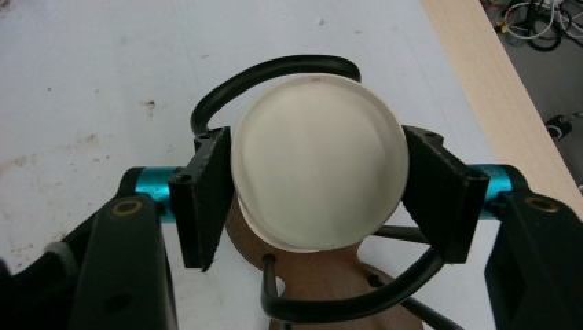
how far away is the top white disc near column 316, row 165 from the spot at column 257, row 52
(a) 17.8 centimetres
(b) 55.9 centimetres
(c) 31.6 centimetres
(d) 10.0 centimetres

a

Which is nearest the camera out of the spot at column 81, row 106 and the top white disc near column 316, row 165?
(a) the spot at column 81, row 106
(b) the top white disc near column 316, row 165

b

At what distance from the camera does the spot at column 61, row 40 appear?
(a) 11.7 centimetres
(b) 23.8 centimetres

b

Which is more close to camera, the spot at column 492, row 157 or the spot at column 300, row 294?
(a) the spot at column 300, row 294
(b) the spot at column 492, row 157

a

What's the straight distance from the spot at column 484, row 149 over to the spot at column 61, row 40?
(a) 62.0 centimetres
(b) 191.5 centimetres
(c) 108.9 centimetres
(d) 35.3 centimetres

d

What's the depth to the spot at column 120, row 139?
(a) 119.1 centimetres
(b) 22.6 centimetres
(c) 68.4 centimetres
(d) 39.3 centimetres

b

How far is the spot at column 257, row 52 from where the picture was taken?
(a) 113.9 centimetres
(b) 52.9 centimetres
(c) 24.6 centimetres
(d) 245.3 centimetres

c

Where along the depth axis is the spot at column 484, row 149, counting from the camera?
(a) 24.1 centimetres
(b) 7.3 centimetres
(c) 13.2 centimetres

a

